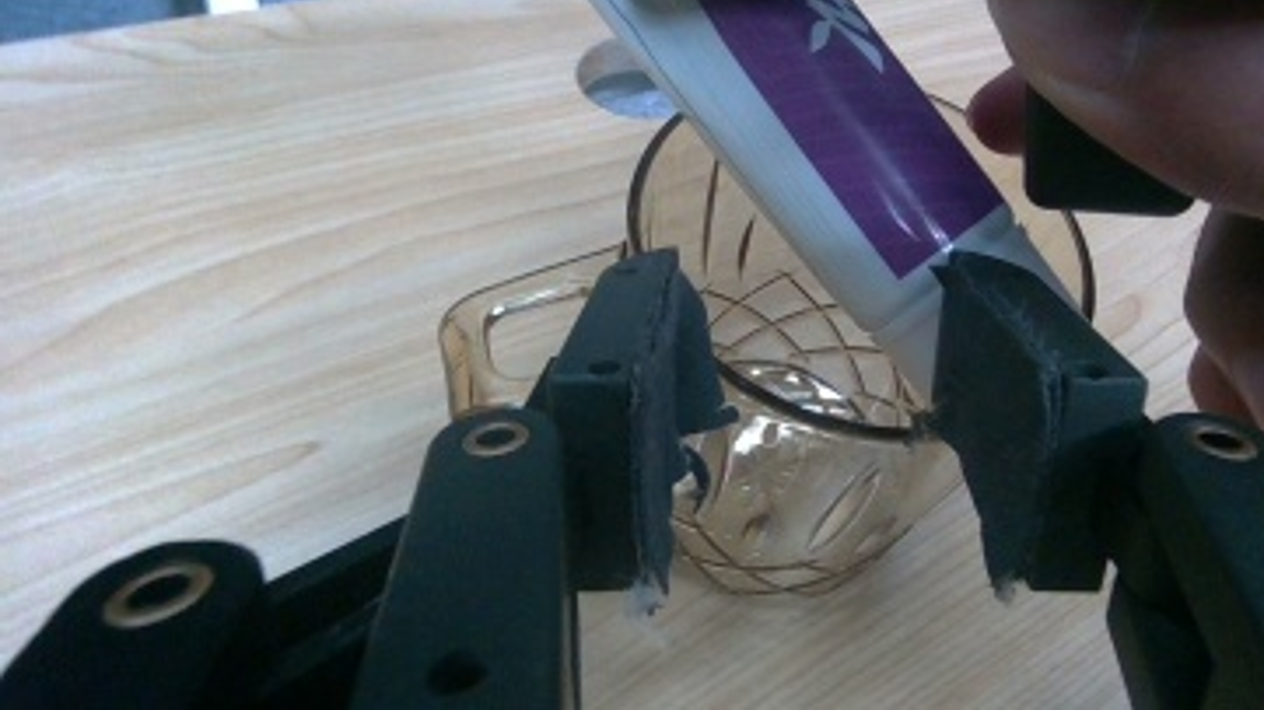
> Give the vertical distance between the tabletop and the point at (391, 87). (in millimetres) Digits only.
0
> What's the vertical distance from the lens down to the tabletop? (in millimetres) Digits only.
190
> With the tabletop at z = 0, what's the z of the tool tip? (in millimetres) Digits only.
97
